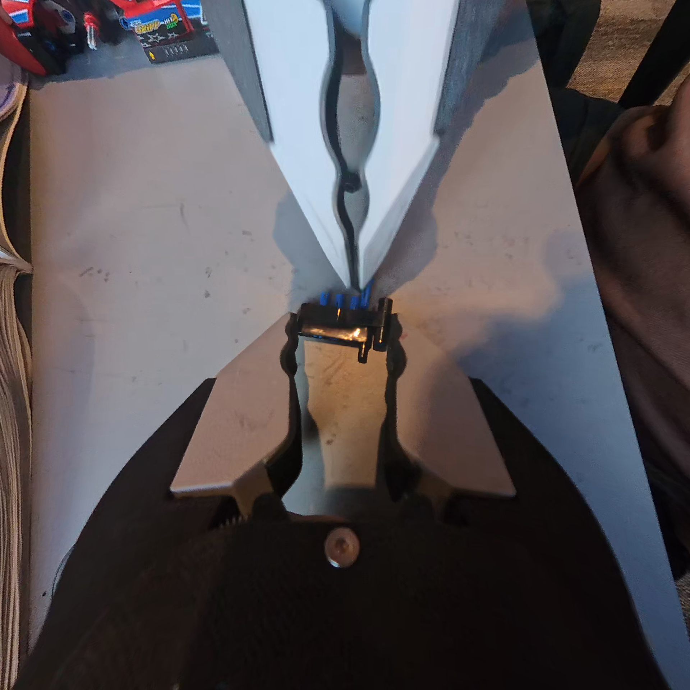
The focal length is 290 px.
What is the depth value of the printed sheet at column 164, row 33?
(A) 7.5 inches
(B) 12.2 inches
Answer:
A
What is the depth value of the point at column 527, row 90?
(A) 7.4 inches
(B) 16.1 inches
Answer:
A
What is the depth value of the grey tabletop at column 149, row 194?
(A) 7.0 inches
(B) 20.9 inches
(C) 12.1 inches
Answer:
A
What is the depth value of the point at column 312, row 133?
(A) 4.0 inches
(B) 8.5 inches
Answer:
A
What is the depth value of the point at column 142, row 227?
(A) 6.8 inches
(B) 28.3 inches
(C) 13.9 inches
(D) 3.3 inches
Answer:
A
